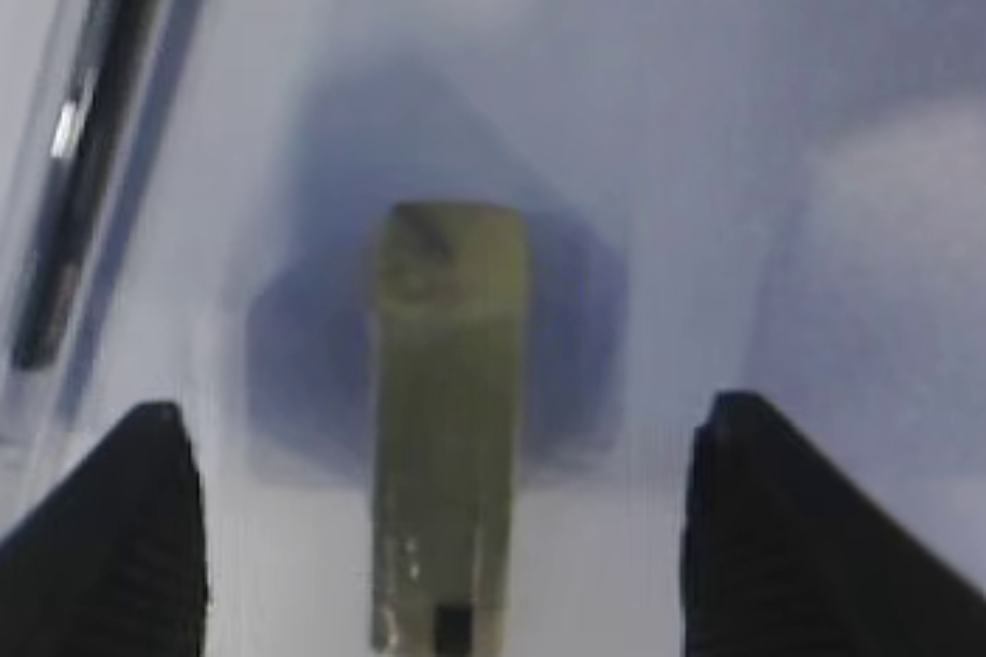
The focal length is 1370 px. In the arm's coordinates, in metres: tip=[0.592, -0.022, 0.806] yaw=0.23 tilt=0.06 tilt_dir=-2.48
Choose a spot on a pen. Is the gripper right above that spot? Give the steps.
Pen: pixel (122, 35)
Where the gripper would land: (435, 437)
Offset right in the image ~ -0.027 m
Offset up in the image ~ 0.033 m
Image right, in the arm's axes = (cos(yaw), sin(yaw)) = (cos(0.23), sin(0.23)) = (0.974, 0.228)
Image up, in the arm's axes = (-sin(yaw), cos(yaw)) = (-0.228, 0.974)
Move = offset right * image right + offset up * image up = -0.027 * (0.974, 0.228) + 0.033 * (-0.228, 0.974) = (-0.034, 0.026) m
Goal = tip + move = (0.592, -0.022) + (-0.034, 0.026) = (0.558, 0.004) m
Length of the move = sqrt((-0.034)**2 + 0.026**2) = 0.043 m
Lined up (within 0.02 m)? 0.043 >= 0.02, so no
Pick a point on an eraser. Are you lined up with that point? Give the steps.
Eraser: pixel (445, 422)
Where the gripper would land: (435, 437)
Offset right in the image ~ 0.001 m
Offset up in the image ~ 0.009 m
Image right, in the arm's axes = (cos(yaw), sin(yaw)) = (cos(0.23), sin(0.23)) = (0.974, 0.228)
Image up, in the arm's axes = (-sin(yaw), cos(yaw)) = (-0.228, 0.974)
Move = offset right * image right + offset up * image up = 0.001 * (0.974, 0.228) + 0.009 * (-0.228, 0.974) = (-0.001, 0.009) m
Goal = tip + move = (0.592, -0.022) + (-0.001, 0.009) = (0.591, -0.013) m
Length of the move = sqrt((-0.001)**2 + 0.009**2) = 0.009 m
Lined up (within 0.02 m)? 0.009 < 0.02, so yes
